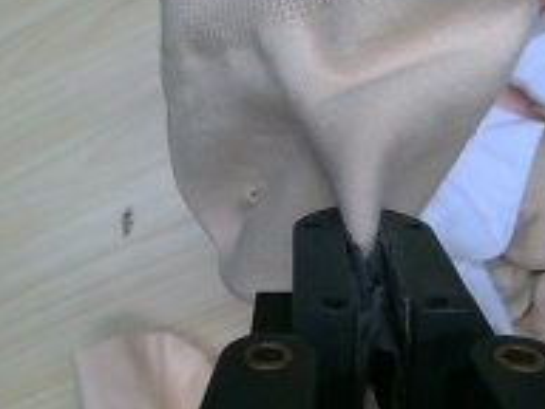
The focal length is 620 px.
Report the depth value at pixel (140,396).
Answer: approx. 32 centimetres
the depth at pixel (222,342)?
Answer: approx. 32 centimetres
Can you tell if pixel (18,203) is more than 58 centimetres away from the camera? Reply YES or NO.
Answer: NO
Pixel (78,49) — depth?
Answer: approx. 36 centimetres
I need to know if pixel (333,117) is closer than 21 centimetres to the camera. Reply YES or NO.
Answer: YES
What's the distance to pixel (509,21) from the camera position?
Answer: approx. 11 centimetres
